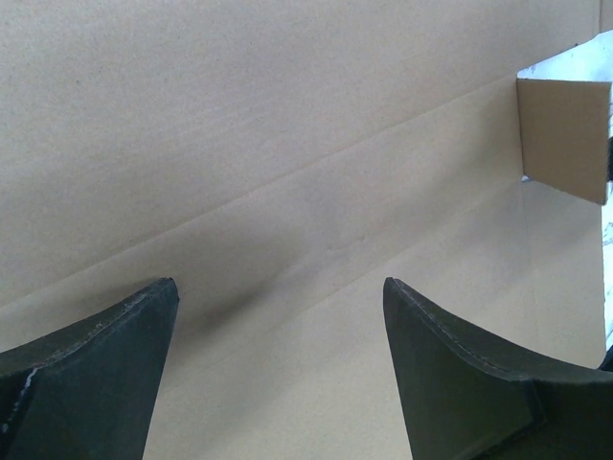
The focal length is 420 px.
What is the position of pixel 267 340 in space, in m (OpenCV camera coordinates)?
(-0.017, 0.048, 0.178)

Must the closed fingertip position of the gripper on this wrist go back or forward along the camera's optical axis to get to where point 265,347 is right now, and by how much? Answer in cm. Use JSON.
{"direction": "forward", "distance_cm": 3.0}

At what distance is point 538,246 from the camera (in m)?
0.264

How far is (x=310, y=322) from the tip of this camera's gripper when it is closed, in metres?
0.046

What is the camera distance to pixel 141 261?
14.4cm

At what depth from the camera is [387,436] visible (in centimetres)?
23.3

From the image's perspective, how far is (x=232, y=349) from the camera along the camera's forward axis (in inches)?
6.70

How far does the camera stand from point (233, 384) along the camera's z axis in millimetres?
175

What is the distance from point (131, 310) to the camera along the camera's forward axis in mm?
110

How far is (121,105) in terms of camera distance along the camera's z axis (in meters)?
0.130

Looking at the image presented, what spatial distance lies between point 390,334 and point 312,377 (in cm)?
7.2

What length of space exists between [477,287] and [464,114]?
10.0 centimetres

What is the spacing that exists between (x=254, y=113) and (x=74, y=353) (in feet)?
0.334

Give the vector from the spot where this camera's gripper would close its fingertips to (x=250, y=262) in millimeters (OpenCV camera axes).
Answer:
(-12, -8, 16)

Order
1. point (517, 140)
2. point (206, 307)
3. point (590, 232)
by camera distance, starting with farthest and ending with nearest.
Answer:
1. point (590, 232)
2. point (517, 140)
3. point (206, 307)

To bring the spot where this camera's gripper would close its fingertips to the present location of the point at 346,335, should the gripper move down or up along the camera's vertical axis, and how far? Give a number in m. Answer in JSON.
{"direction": "down", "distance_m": 0.030}

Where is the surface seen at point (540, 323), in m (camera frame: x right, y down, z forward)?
(0.161, 0.064, 0.287)

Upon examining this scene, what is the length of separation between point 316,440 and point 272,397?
0.136 ft

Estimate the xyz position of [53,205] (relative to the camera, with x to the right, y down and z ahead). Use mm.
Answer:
(-79, -8, 127)

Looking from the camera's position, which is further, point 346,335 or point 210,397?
point 346,335

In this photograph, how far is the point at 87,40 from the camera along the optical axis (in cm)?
12.1

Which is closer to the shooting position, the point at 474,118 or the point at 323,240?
the point at 323,240

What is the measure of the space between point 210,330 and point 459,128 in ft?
0.493

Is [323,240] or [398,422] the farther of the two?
[398,422]

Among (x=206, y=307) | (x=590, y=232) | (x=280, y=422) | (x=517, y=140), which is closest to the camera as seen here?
(x=206, y=307)

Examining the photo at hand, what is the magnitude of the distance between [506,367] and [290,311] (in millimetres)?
118

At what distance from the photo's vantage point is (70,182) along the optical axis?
12.8 cm
